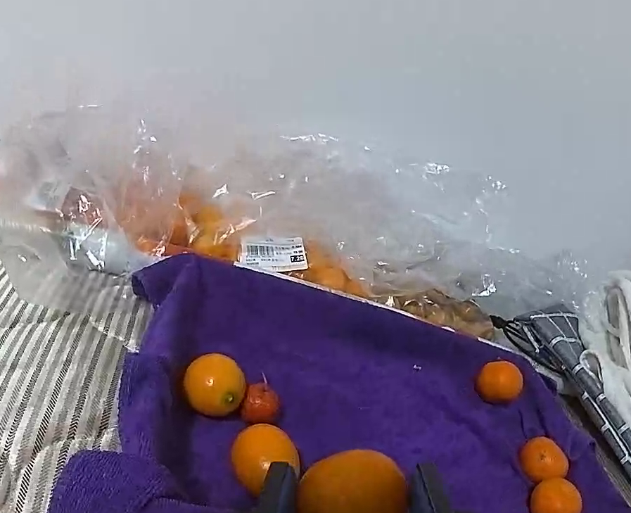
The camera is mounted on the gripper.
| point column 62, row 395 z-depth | 19.5cm |
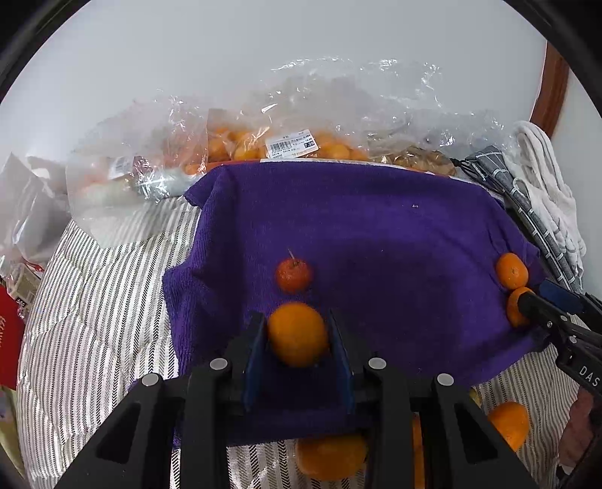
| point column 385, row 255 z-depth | 18.0cm |
